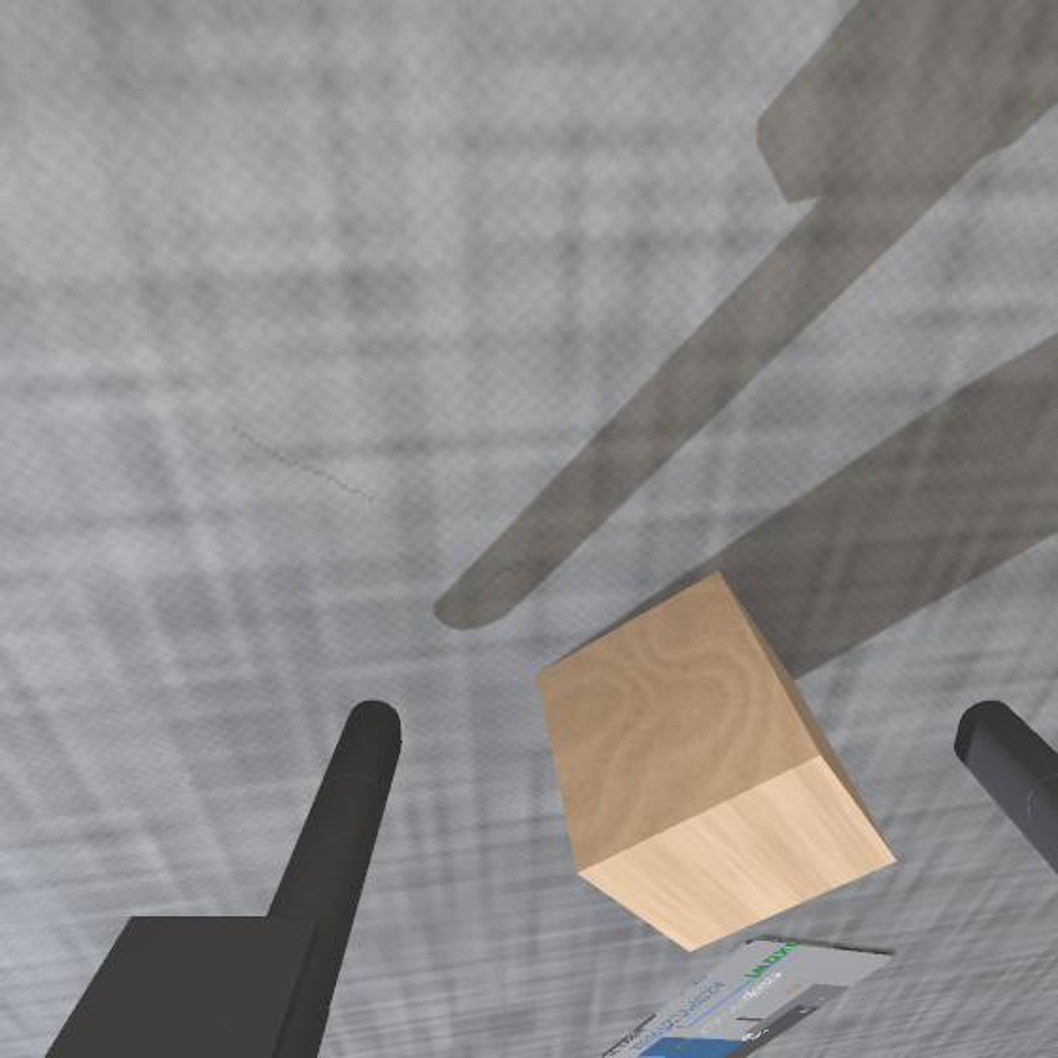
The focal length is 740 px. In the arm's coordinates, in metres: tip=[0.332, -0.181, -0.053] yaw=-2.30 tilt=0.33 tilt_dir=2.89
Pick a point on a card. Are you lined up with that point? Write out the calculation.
Card: pixel (749, 1000)
Where the gripper would land: (646, 650)
Offset right in the image: about 0.043 m
Offset up in the image: about -0.150 m
Image right, in the arm's axes = (cos(yaw), sin(yaw)) = (cos(-2.30), sin(-2.30)) = (-0.666, -0.746)
Image up, in the arm's axes = (-sin(yaw), cos(yaw)) = (0.746, -0.666)
Move = offset right * image right + offset up * image up = 0.043 * (-0.666, -0.746) + (-0.150) * (0.746, -0.666) = (-0.141, 0.068) m
New position = tip + move = (0.332, -0.181) + (-0.141, 0.068) = (0.191, -0.113) m
Length of the move = sqrt((-0.141)^2 + 0.068^2) = 0.157 m
Lined up (within 0.02 m)? 0.157 >= 0.02, so no
